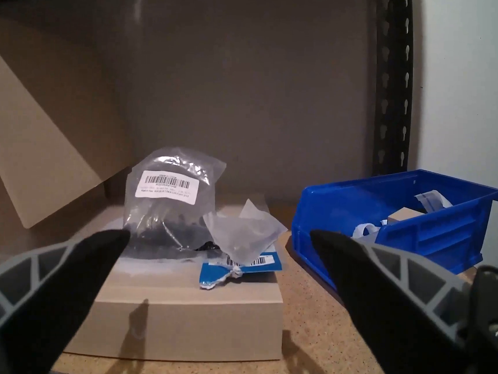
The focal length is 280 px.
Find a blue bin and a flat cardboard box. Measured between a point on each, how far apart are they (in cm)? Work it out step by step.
Blue bin: at (414, 235), depth ~ 20.1 cm
Flat cardboard box: at (192, 312), depth ~ 16.3 cm
Gap across the image ~ 16.9 cm
Depth gap = 20.1 - 16.3 = 3.8 cm
Total distance = sqrt(gap across the image**2 + depth gap**2) = sqrt(16.9**2 + 3.8**2) = 17.3 cm
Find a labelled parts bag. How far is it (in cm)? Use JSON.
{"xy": [168, 207], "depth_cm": 21.6}
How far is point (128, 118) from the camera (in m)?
0.440
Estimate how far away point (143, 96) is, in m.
0.432
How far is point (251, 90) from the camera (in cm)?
42.3
